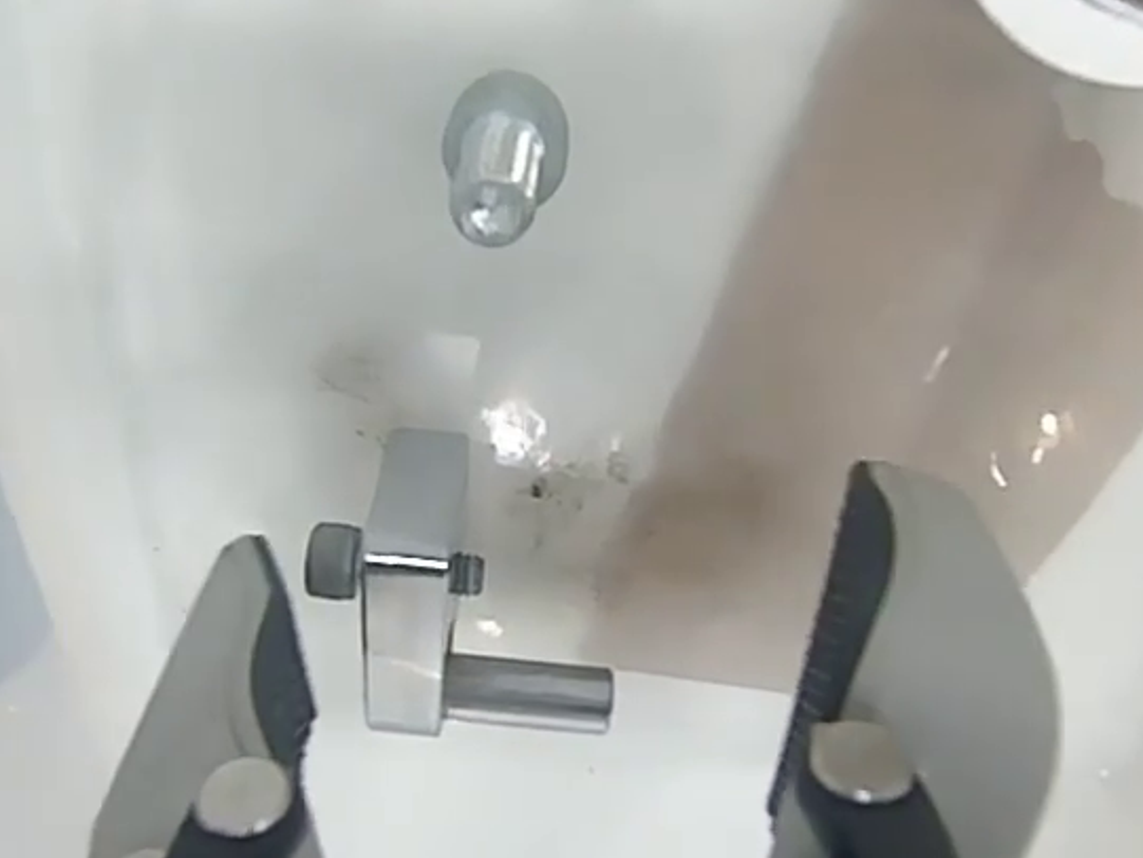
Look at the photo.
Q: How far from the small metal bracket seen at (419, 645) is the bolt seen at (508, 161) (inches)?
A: 2.1 inches
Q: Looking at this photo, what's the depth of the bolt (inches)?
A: 4.1 inches
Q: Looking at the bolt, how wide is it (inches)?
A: 0.5 inches
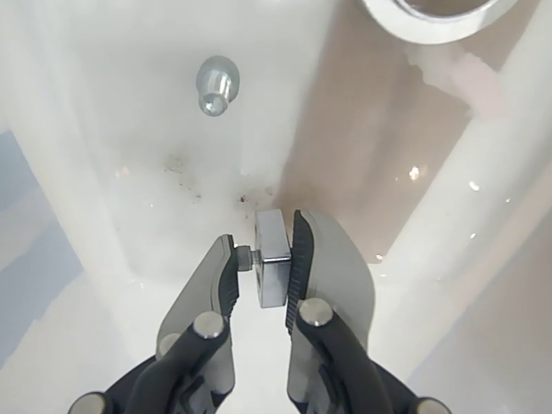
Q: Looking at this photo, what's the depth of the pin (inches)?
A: 3.9 inches
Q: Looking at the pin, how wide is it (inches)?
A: 0.5 inches
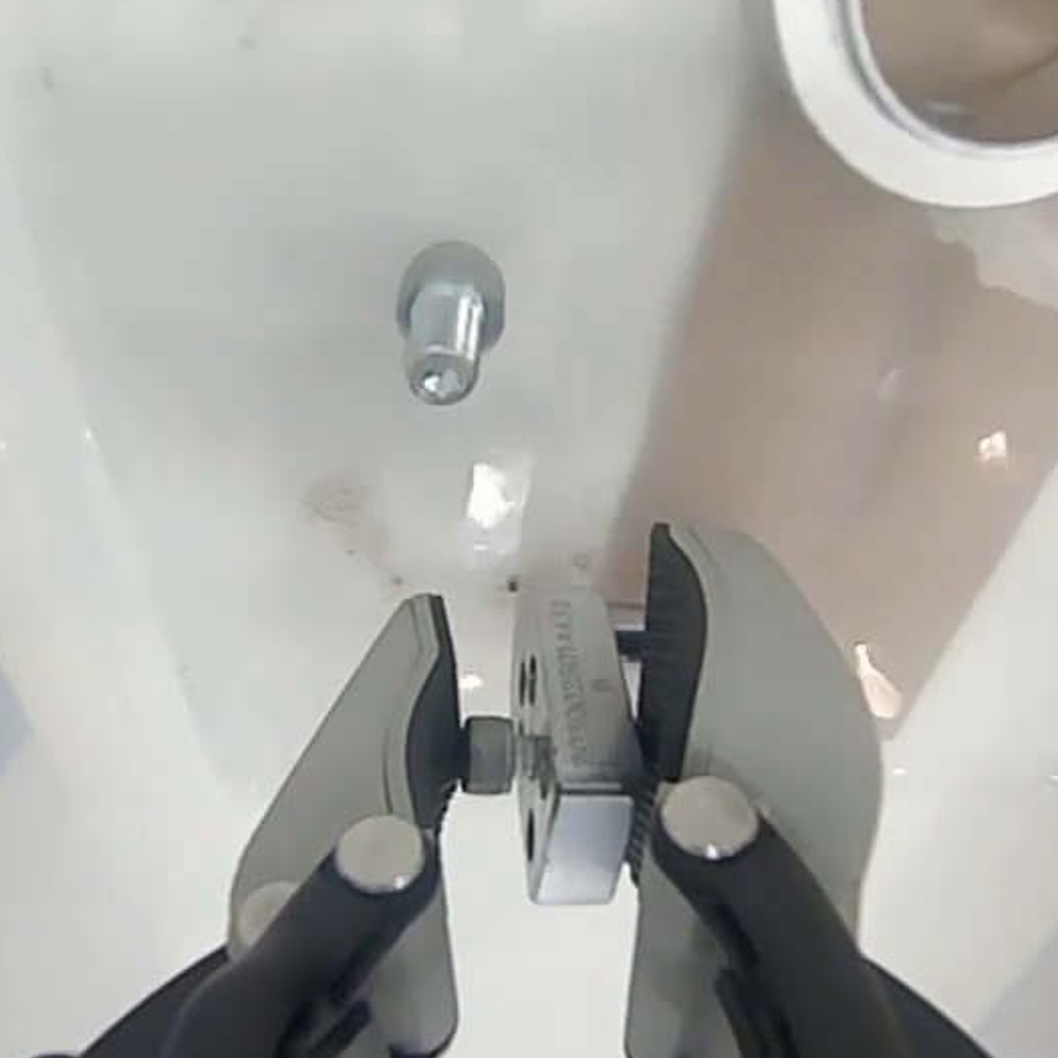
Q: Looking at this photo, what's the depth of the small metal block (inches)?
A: 4.3 inches
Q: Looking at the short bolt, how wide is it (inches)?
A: 0.5 inches
